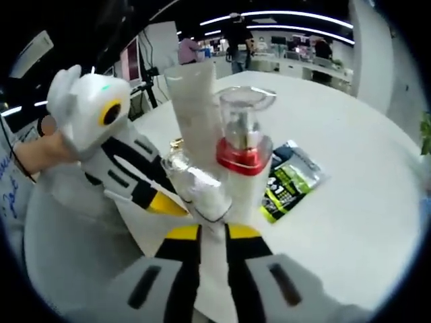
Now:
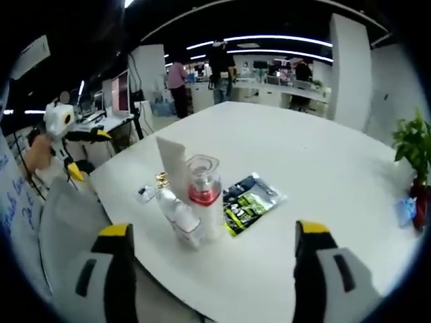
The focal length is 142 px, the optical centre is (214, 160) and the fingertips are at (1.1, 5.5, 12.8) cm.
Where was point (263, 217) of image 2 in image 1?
[306, 196]
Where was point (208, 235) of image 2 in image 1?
[242, 220]
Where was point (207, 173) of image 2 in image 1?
[254, 113]
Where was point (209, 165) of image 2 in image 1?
[260, 97]
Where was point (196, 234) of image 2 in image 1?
[223, 222]
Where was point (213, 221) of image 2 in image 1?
[253, 200]
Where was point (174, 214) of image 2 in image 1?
[190, 193]
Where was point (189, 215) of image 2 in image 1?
[216, 194]
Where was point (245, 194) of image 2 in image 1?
[283, 165]
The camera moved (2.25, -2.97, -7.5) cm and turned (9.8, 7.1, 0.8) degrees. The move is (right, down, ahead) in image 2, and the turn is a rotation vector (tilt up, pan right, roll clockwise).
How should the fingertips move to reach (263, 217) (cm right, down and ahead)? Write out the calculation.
In image 1: (306, 196)
Lens distortion: too large to triangulate
Estimated depth: about 26.4 cm
Right of the camera: about 10.1 cm
Down from the camera: about 11.8 cm
From the fingertips = (right, down, depth) - fingertips = (10.1, 11.8, 26.4) - (1.1, 5.5, 12.8) = (9.0, 6.3, 13.6) cm
Would closing now pinch that exact spot? no
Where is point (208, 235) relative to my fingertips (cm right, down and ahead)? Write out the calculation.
In image 1: (242, 220)
Lens distortion: too large to triangulate
Estimated depth: about 21.9 cm
Right of the camera: about -1.0 cm
Down from the camera: about 12.8 cm
From the fingertips = (right, down, depth) - fingertips = (-1.0, 12.8, 21.9) - (1.1, 5.5, 12.8) = (-2.1, 7.3, 9.1) cm
Would closing now pinch that exact spot? no
